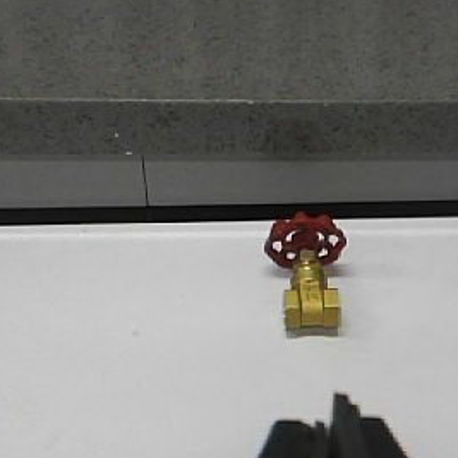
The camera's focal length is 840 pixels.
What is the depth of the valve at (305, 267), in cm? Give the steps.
Real span ≈ 7.2 cm
Edge pixels: (305, 213), (305, 326)
Span in the image = 326 - 213 = 113 px
Distance from the camera = focal length × real span / span in the image = 840 × 7.2 / 113 = 53.5 cm
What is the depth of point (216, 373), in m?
0.484
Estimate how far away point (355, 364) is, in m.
0.493
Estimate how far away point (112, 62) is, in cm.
57.0
